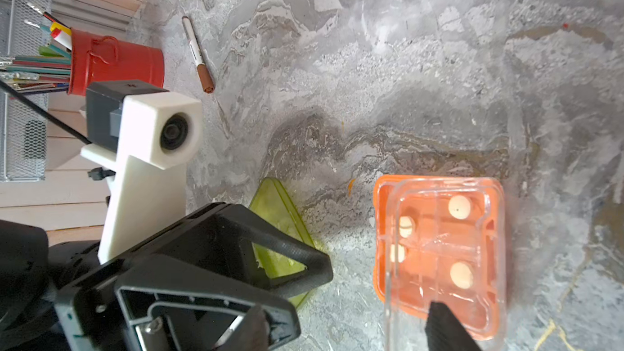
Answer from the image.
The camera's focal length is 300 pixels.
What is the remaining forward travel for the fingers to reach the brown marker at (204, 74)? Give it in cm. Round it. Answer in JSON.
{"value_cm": 31}

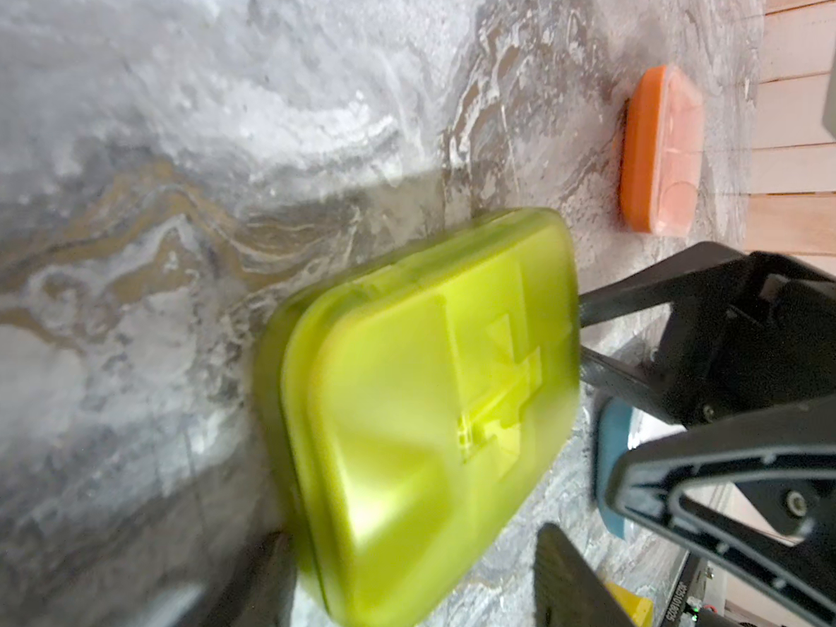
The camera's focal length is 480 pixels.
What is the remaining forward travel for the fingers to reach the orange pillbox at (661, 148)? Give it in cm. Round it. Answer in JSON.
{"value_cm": 14}

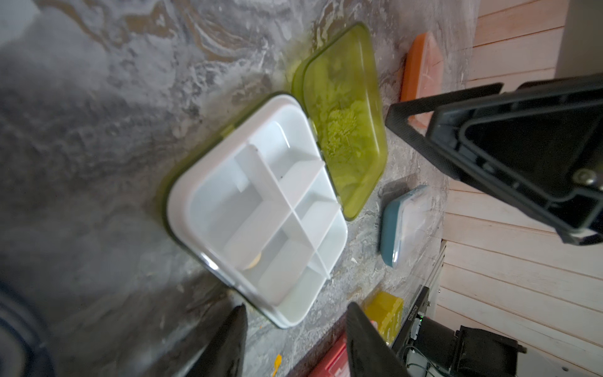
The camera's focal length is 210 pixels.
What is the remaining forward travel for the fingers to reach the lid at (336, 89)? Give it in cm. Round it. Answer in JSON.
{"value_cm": 8}

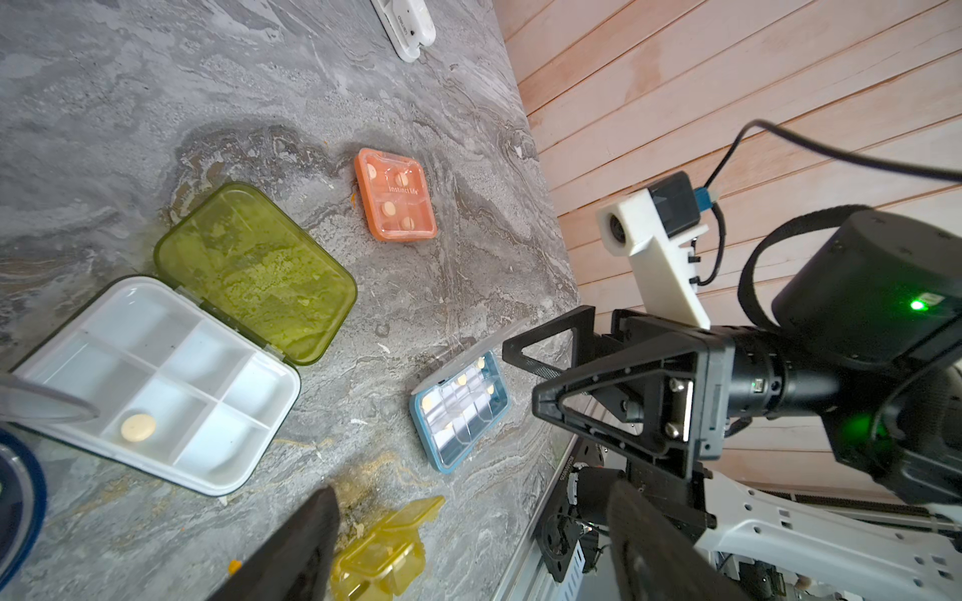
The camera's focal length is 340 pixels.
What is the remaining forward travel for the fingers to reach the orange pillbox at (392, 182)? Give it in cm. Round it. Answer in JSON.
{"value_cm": 23}

